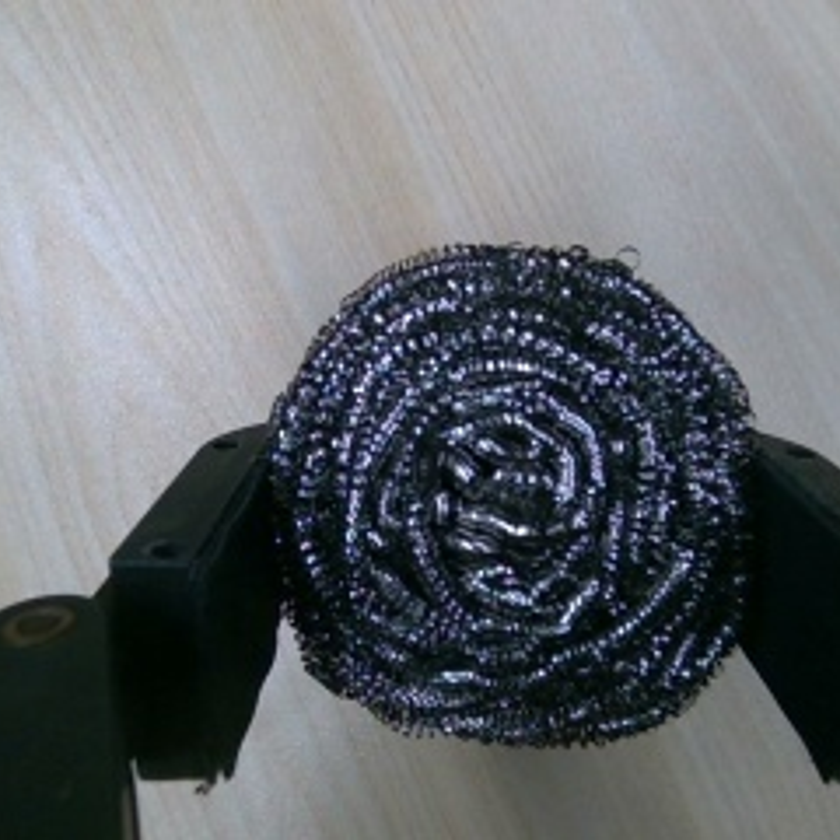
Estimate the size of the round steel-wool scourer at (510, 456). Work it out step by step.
True size ≈ 4.7 cm
Endpoints: (499, 739), (519, 250)
Apparent size = √((519 - 499)² + (739 - 250)²) = 489 px
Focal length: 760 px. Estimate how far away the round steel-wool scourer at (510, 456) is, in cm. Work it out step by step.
Distance = focal length · true size / apparent size = 760 · 4.7 / 489 = 7.3 cm
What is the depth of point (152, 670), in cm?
6.5
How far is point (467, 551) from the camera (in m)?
0.068
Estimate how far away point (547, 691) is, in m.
0.070
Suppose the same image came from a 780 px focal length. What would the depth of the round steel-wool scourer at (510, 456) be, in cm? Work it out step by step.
Distance = focal length · true size / apparent size = 780 · 4.7 / 489 = 7.5 cm
